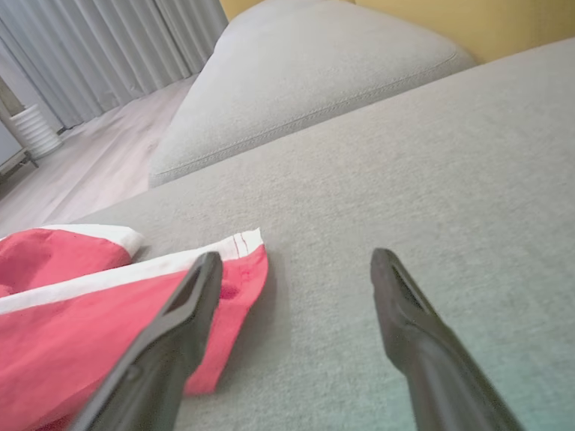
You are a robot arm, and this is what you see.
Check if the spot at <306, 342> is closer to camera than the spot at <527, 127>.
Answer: Yes
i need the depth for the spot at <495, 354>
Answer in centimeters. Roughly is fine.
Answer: About 13 cm
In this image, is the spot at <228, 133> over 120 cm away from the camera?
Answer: No
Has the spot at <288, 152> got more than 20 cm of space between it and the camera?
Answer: Yes
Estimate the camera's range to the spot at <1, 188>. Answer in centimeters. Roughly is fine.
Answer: About 264 cm
